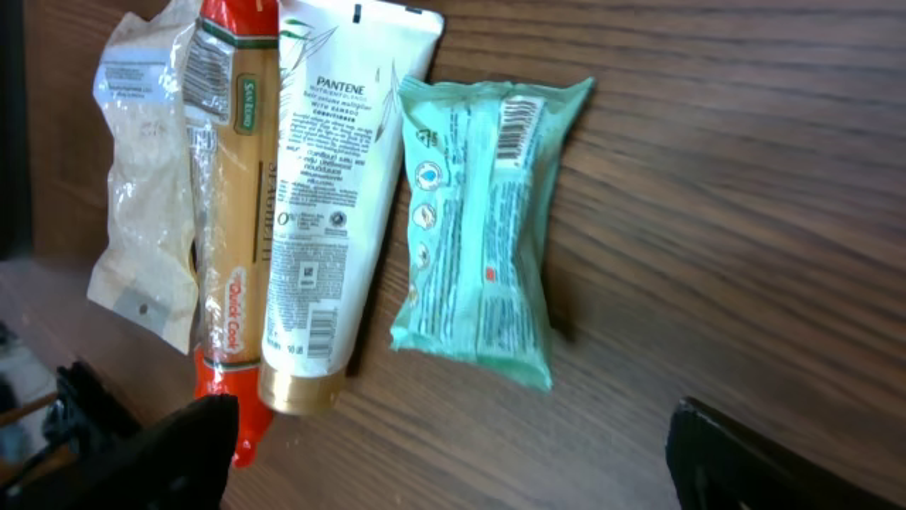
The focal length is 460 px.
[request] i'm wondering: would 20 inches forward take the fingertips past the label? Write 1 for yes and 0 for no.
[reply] 1
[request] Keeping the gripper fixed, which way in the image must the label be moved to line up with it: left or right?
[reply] Right.
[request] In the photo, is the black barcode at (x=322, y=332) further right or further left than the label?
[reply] Right.
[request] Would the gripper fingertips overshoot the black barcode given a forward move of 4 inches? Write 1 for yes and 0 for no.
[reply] 0
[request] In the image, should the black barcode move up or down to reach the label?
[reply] Up.
